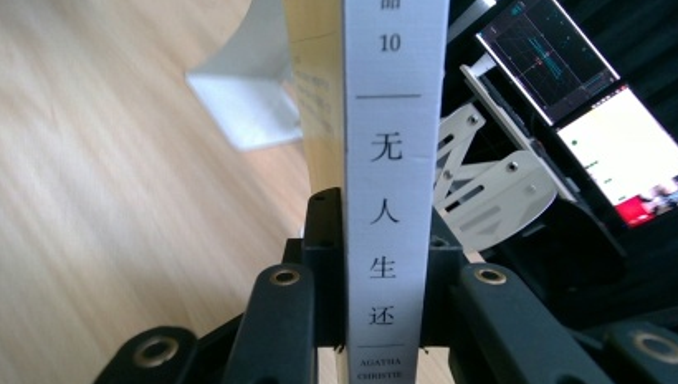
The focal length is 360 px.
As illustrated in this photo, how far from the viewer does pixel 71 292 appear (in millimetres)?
168

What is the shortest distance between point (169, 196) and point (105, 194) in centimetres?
3.8

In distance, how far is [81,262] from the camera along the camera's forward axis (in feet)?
0.584

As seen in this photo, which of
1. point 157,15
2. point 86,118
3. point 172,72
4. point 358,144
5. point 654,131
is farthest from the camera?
point 654,131

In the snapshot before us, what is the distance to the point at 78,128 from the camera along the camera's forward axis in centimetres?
21.8

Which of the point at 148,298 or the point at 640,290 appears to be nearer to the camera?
the point at 148,298

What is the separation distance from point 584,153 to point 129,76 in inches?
93.73

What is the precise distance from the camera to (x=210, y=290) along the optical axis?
0.717 feet

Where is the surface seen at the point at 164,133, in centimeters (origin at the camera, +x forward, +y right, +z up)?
(26.4, -12.9, 4.4)

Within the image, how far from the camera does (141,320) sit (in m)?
0.182

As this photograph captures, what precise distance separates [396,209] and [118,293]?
0.177m

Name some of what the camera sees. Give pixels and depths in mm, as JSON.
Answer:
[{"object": "book", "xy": [392, 159], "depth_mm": 61}, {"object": "rack", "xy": [491, 192], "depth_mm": 357}]

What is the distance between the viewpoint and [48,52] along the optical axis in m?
0.235

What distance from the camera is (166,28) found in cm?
34.0

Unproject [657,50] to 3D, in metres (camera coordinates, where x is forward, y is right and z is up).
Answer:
(1.871, 1.654, 0.735)

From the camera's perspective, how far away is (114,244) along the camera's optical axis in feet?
0.637

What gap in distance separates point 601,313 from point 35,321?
2697mm

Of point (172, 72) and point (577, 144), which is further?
point (577, 144)
